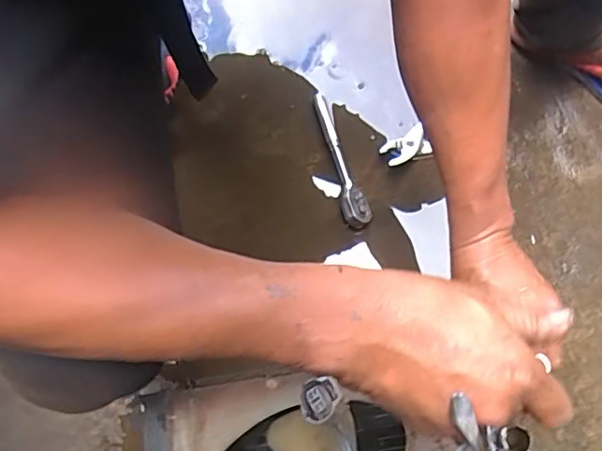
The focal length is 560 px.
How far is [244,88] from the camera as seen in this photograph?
77.6 centimetres

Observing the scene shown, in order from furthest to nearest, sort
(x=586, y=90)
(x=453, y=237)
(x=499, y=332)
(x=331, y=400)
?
(x=586, y=90) > (x=453, y=237) > (x=499, y=332) > (x=331, y=400)

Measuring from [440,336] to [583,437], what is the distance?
0.45 metres

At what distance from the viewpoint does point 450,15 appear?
0.37 metres

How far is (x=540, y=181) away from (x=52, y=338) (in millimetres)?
605

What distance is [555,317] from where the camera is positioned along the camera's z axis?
326 mm

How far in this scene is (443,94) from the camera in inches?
15.59

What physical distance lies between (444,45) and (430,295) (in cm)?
18.5

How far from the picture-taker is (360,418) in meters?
0.47

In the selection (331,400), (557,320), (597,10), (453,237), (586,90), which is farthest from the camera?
(586,90)

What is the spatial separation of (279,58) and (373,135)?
0.19 metres

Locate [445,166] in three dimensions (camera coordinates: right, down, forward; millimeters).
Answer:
(116, -48, 437)

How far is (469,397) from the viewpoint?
0.934 feet

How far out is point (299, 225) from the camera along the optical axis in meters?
0.72

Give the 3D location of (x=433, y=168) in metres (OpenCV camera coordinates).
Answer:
(0.173, -0.074, 0.715)

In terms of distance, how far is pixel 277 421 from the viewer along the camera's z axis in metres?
0.50

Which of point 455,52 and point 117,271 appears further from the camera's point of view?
point 455,52

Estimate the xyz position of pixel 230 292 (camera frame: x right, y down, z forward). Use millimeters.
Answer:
(-37, 35, 306)

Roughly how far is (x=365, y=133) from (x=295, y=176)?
0.11 meters

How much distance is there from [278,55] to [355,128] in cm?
16.6

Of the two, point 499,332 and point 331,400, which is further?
point 499,332

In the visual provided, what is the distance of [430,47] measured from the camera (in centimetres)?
38.3

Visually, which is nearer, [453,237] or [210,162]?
[453,237]
